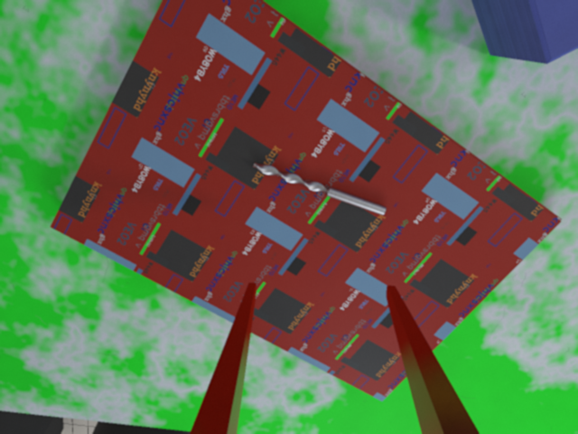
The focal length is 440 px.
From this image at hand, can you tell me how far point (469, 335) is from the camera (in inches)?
10.11

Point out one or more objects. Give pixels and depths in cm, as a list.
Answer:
- book (275,232): 21.7 cm

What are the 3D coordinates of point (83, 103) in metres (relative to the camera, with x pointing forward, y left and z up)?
(0.202, 0.094, 0.052)

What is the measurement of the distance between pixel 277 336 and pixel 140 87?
0.144 m

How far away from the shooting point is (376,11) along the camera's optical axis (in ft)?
0.617

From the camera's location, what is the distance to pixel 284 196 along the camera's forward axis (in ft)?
0.686

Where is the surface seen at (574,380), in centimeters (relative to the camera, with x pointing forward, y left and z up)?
(27.1, -17.6, -10.0)

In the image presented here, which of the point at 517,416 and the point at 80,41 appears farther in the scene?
the point at 517,416

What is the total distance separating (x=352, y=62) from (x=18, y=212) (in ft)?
0.593

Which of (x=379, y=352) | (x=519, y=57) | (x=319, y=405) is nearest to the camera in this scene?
(x=519, y=57)

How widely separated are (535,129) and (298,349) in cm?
16.4

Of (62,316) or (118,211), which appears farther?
(62,316)

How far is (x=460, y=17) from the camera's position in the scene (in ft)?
0.621

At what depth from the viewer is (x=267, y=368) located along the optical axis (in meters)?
0.266

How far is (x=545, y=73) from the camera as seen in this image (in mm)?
199

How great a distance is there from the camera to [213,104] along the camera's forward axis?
0.629 ft

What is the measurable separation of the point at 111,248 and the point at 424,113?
0.542 feet

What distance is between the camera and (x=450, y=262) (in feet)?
0.735
